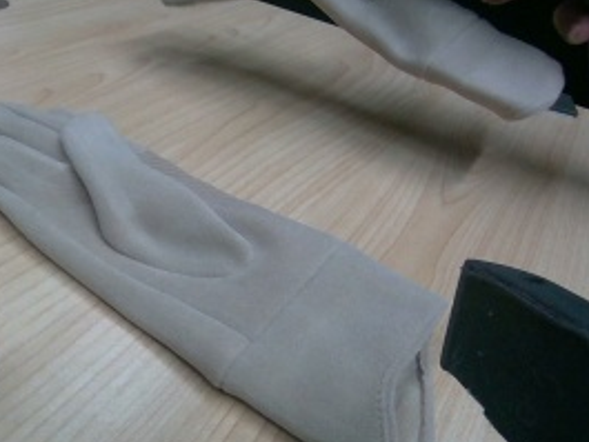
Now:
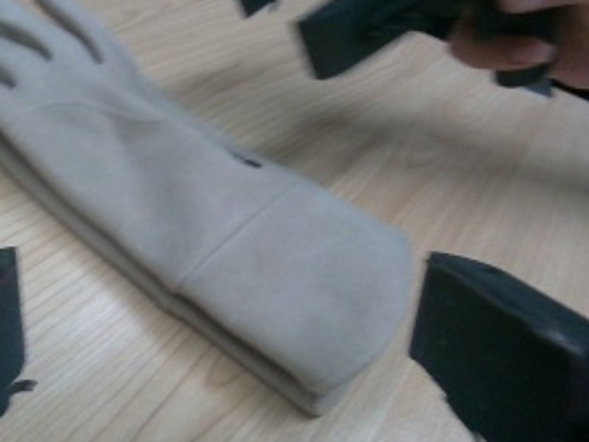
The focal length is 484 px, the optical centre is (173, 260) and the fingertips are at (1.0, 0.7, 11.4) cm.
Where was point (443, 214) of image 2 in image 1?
[488, 252]
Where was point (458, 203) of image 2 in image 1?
[502, 239]
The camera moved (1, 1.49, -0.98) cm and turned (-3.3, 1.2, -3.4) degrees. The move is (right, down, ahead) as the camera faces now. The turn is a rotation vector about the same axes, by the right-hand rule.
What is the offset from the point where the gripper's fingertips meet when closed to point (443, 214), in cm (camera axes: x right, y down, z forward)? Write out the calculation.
In image 1: (488, 252)
Lens distortion: small
Corrected for the turn = (488, 252) rotated by (3.3, -1.2, 3.4) degrees = (475, 243)
Shift in x = 475 - 443 = 32 px
Pixels from centre = 475 - 173 = 302 px
Depth = (focal length * move right - pixels from centre * move ahead) / shift = (484 * 1 - 302 * (-0.98)) / 32 = (484 - (-295.96)) / 32 = 779.96 / 32 = 24.4 cm
Right of the camera = (x - centre x) * depth / focal length = (443 - 173) * 24.4 / 484 = 13.6 cm
Down from the camera = (y - centre y) * depth / focal length = (214 - 260) * 24.4 / 484 = -2.3 cm
Offset = (right, down, depth) - fingertips = (13.6, -2.3, 24.4) - (1.0, 0.7, 11.4) = (12.6, -3.0, 13.0) cm
Would the fingertips close on that exact spot? no
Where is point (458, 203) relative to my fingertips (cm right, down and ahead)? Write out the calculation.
In image 1: (502, 239)
Lens distortion: small
Corrected for the turn = (502, 239) rotated by (3.3, -1.2, 3.4) degrees = (490, 231)
Shift in x = 490 - 458 = 32 px
Pixels from centre = 490 - 173 = 317 px
Depth = (focal length * move right - pixels from centre * move ahead) / shift = (484 * 1 - 317 * (-0.98)) / 32 = (484 - (-310.66)) / 32 = 794.66 / 32 = 24.8 cm
Right of the camera = (x - centre x) * depth / focal length = (458 - 173) * 24.8 / 484 = 14.6 cm
Down from the camera = (y - centre y) * depth / focal length = (203 - 260) * 24.8 / 484 = -2.9 cm
Offset = (right, down, depth) - fingertips = (14.6, -2.9, 24.8) - (1.0, 0.7, 11.4) = (13.6, -3.6, 13.4) cm
Would the fingertips close on that exact spot? no
